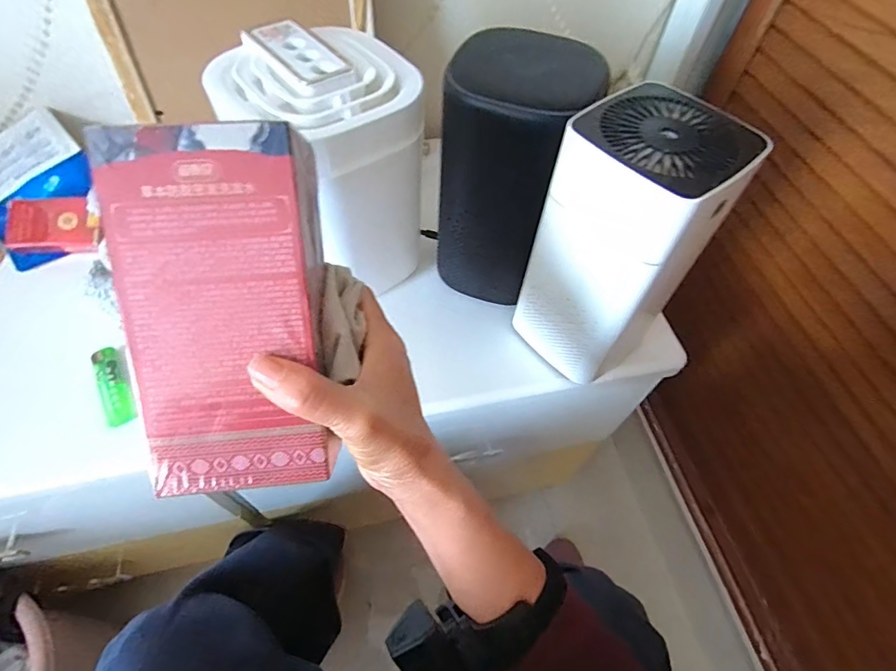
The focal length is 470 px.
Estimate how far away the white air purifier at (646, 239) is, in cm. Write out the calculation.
Edge pixels: (696, 96), (528, 345)
Actual span ≈ 23.8 cm
Span in the image = √((696 - 528)² + (345 - 96)²) = 300 px
Distance from the camera = focal length · actual span / span in the image = 470 · 23.8 / 300 = 37.3 cm
